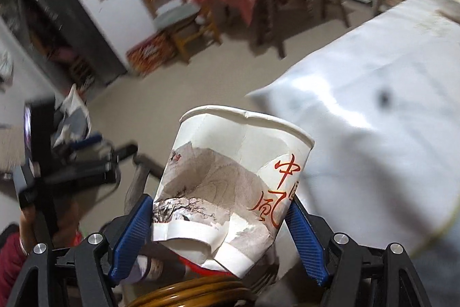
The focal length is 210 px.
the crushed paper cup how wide about 6.4 centimeters
